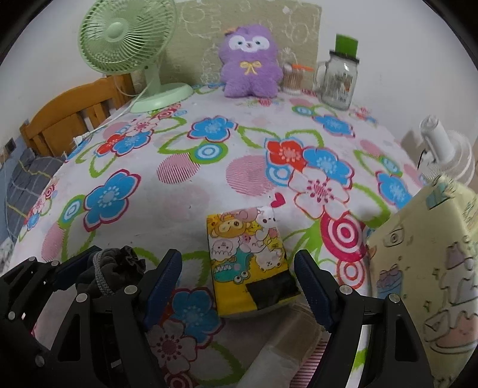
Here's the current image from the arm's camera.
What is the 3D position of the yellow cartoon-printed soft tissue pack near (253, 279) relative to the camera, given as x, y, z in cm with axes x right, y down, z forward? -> (1.0, 4.6, 10.7)
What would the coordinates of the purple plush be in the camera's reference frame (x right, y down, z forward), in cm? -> (2.3, -33.3, 29.8)
